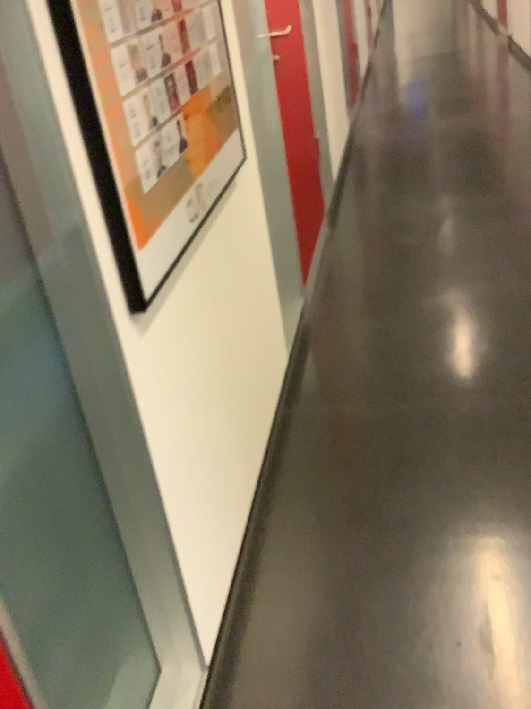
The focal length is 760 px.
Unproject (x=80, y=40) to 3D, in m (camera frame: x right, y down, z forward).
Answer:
(-0.26, -0.44, 1.05)

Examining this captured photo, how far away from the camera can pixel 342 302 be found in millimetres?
3105

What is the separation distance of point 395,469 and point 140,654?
921 mm

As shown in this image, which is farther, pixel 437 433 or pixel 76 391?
pixel 437 433

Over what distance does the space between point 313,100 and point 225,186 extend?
234 centimetres

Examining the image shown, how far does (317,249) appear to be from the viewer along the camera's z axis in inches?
140

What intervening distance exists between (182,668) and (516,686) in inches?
25.3

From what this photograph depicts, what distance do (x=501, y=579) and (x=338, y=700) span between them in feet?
1.54

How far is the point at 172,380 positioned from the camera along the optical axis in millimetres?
1481

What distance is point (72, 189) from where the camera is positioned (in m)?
1.07

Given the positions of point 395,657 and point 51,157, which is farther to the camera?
point 395,657

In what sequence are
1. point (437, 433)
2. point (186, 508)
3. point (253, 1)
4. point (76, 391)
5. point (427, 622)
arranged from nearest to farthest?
point (76, 391)
point (186, 508)
point (427, 622)
point (437, 433)
point (253, 1)

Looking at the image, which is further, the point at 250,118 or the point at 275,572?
the point at 250,118

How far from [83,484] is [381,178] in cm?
356

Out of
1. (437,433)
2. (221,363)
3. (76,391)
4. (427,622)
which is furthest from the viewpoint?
(437,433)

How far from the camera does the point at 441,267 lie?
3282mm

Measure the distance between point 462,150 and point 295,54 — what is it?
2039 mm

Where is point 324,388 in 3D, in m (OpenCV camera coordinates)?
(0.20, 0.11, 2.57)

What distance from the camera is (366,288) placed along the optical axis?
3.19 meters

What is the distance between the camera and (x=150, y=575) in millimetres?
1422

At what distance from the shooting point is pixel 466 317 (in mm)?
2843

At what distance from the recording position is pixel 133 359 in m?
1.24

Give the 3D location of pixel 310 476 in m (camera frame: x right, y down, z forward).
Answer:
(0.13, 0.34, 2.17)
